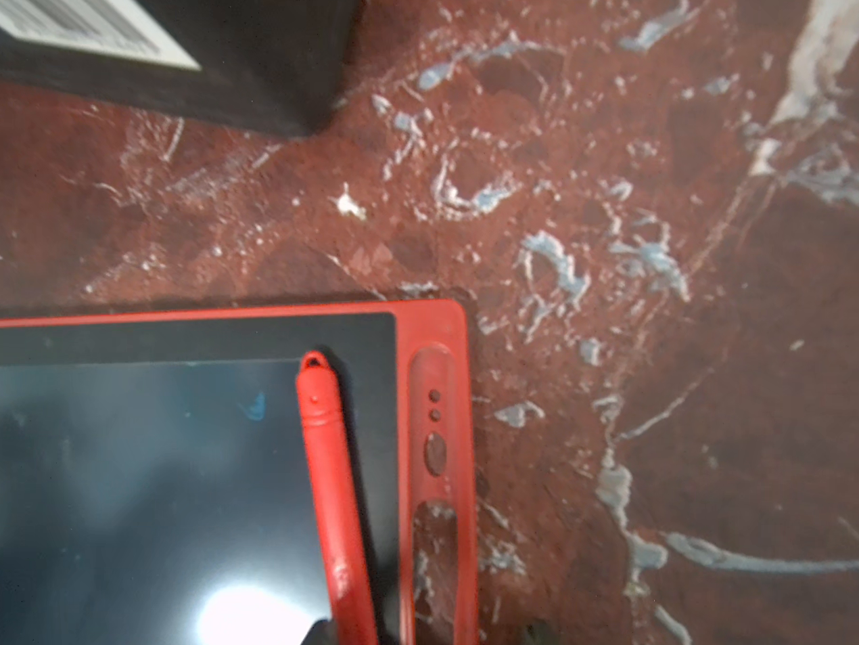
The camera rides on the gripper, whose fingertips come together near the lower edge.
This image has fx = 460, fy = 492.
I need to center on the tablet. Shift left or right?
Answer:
Going by the photo, left.
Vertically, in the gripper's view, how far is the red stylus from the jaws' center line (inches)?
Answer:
About 1.7 inches up.
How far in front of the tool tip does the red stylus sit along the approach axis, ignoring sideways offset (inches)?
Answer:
Roughly 1.1 inches.
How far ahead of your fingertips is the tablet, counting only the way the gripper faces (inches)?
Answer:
Around 0.8 inches to go.
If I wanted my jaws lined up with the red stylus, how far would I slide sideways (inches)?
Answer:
Probably 1.0 inches to the left.
